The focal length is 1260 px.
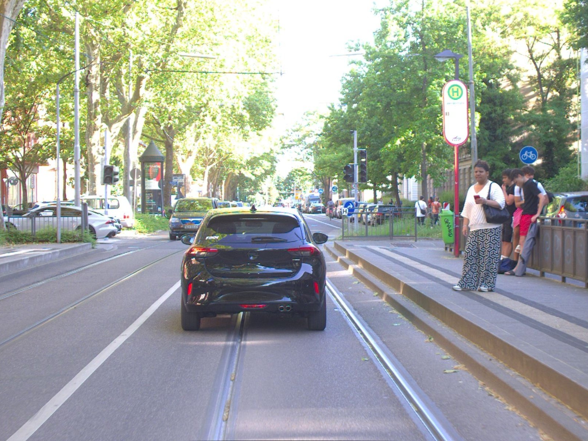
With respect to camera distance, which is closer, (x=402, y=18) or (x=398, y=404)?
(x=398, y=404)

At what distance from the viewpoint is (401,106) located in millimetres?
64889

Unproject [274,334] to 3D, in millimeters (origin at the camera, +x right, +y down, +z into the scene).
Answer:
(-225, 1307, 14520)

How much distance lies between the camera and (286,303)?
13.7 m

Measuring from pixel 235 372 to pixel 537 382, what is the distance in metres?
3.02

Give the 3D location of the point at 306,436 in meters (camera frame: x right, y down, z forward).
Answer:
(0.08, 1.41, 8.24)

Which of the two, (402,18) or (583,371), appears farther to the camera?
(402,18)

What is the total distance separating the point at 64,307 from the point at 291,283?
556 cm

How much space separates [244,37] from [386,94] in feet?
31.2

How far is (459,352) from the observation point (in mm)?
12133

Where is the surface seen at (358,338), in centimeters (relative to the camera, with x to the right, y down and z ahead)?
(73, 131, 1410)

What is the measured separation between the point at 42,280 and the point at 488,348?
14070 mm

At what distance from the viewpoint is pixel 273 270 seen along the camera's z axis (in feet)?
45.7

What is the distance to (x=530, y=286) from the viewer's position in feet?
58.5

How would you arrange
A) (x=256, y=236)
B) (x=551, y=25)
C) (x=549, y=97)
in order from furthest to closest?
(x=549, y=97) > (x=551, y=25) > (x=256, y=236)

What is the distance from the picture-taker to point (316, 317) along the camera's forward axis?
14276 mm

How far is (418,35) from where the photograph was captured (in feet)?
203

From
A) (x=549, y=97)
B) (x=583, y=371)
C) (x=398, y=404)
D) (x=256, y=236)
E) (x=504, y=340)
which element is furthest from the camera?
(x=549, y=97)

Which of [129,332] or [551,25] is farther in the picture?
[551,25]

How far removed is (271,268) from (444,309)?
227 centimetres

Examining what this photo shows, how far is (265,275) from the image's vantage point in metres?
13.9

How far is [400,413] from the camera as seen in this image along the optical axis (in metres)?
9.17

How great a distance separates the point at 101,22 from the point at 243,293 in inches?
1829
